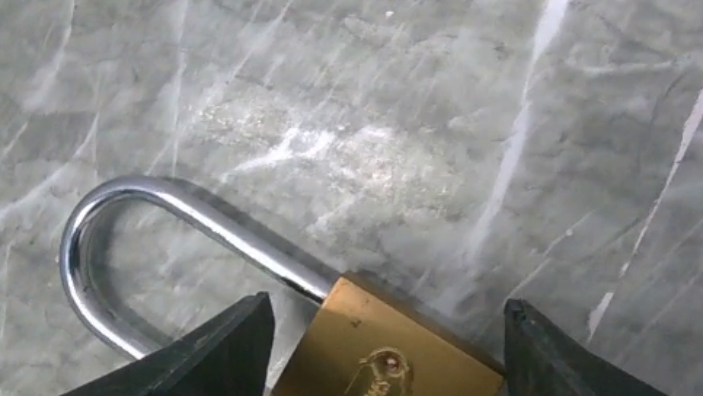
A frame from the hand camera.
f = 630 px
How far apart are the fingertips and the padlock? [mm] Tell me briefly. I'd put it at 19 mm.
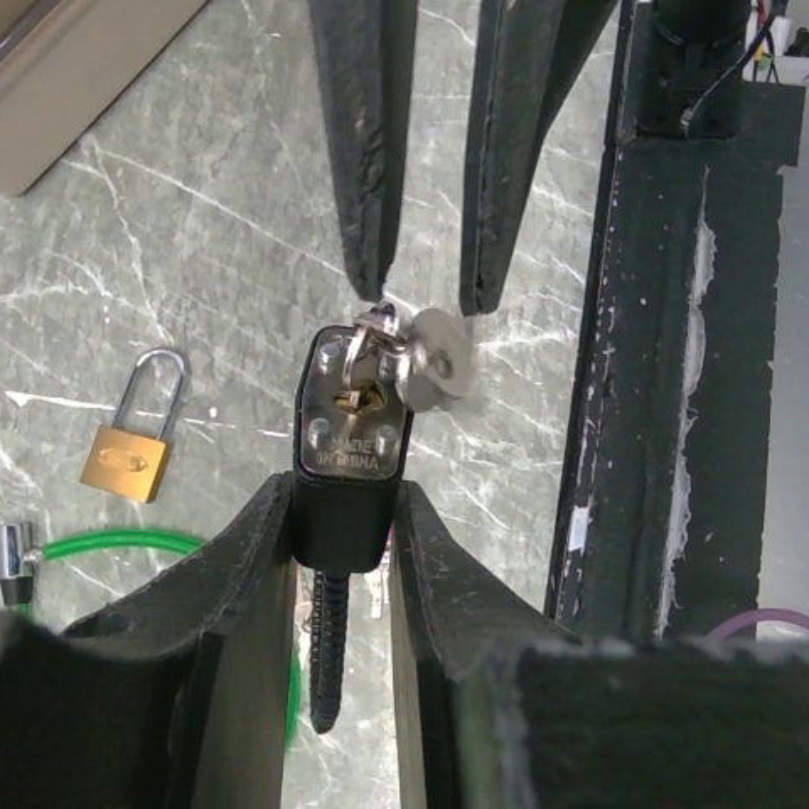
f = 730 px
How far apart are the fingertips and the small brass padlock? [mm] Tell me briefly. I'd put it at 421 mm.
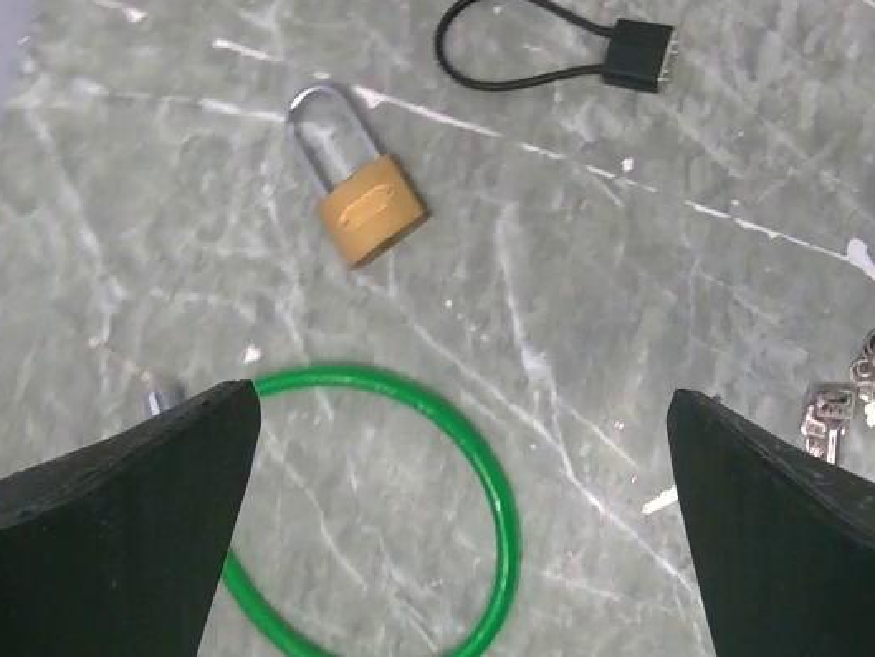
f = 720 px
How far apart are the fingertips and the padlock? [mm] Tell me briefly. I'd put it at 287 mm.
